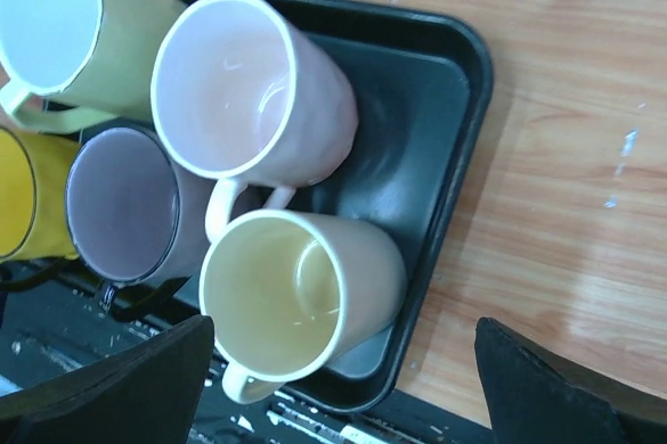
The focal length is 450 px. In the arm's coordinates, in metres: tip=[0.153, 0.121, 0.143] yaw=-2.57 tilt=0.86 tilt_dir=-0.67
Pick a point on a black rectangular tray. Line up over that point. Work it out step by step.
Black rectangular tray: pixel (416, 67)
Spot straight below the gripper: (420, 292)
Offset right in the image ≈ -0.008 m
Offset up in the image ≈ 0.134 m
Image right, in the arm's axes = (cos(yaw), sin(yaw)) = (cos(-2.57), sin(-2.57)) = (-0.841, -0.541)
Image up, in the arm's axes = (-sin(yaw), cos(yaw)) = (0.541, -0.841)
Move = offset right × image right + offset up × image up = -0.008 × (-0.841, -0.541) + 0.134 × (0.541, -0.841) = (0.079, -0.108) m
Goal = tip + move = (0.153, 0.121) + (0.079, -0.108) = (0.232, 0.013) m
Distance to move = √(0.079² + (-0.108)²) = 0.134 m
Lined up before moving (within 0.02 m)? 0.134 ≥ 0.02, so no
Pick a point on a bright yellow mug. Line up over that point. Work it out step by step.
Bright yellow mug: pixel (37, 162)
Spot straight below the gripper: (420, 292)
Offset right in the image ≈ -0.233 m
Offset up in the image ≈ 0.079 m
Image right, in the arm's axes = (cos(yaw), sin(yaw)) = (cos(-2.57), sin(-2.57)) = (-0.841, -0.541)
Image up, in the arm's axes = (-sin(yaw), cos(yaw)) = (0.541, -0.841)
Move = offset right × image right + offset up × image up = -0.233 × (-0.841, -0.541) + 0.079 × (0.541, -0.841) = (0.239, 0.060) m
Goal = tip + move = (0.153, 0.121) + (0.239, 0.060) = (0.392, 0.181) m
Distance to move = √(0.239² + 0.060²) = 0.246 m
Lined up before moving (within 0.02 m)? 0.246 ≥ 0.02, so no
